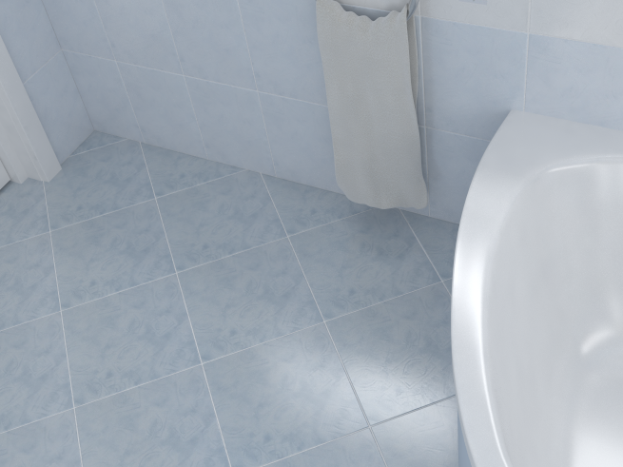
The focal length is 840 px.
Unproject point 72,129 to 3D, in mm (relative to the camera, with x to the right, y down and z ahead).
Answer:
(-794, -345, 2801)

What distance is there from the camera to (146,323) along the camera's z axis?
2280 mm

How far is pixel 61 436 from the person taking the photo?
2.07m

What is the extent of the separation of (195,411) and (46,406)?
391 mm

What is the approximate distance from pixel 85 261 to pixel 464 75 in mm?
1220

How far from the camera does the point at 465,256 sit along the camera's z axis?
1708 millimetres

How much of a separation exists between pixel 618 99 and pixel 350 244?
84 centimetres

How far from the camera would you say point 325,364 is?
83.2 inches

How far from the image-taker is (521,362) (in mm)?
1814

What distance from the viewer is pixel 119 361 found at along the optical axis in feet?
7.23

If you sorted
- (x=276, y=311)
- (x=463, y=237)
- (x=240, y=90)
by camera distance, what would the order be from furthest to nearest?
(x=240, y=90) → (x=276, y=311) → (x=463, y=237)

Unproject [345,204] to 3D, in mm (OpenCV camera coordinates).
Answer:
(101, -87, 2492)

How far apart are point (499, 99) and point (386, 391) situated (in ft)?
2.46

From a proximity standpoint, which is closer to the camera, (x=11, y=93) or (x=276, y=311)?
(x=276, y=311)

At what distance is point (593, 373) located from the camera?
77.4 inches

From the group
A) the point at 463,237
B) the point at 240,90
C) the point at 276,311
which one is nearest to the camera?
the point at 463,237

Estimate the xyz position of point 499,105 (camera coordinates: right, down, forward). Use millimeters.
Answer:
(451, -307, 2009)

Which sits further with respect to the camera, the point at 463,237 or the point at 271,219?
the point at 271,219

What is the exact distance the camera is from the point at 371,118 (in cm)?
214

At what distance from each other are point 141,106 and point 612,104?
1462 millimetres

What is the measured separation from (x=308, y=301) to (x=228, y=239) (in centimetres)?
35

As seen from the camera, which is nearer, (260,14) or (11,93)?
(260,14)

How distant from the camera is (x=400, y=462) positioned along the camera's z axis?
191cm
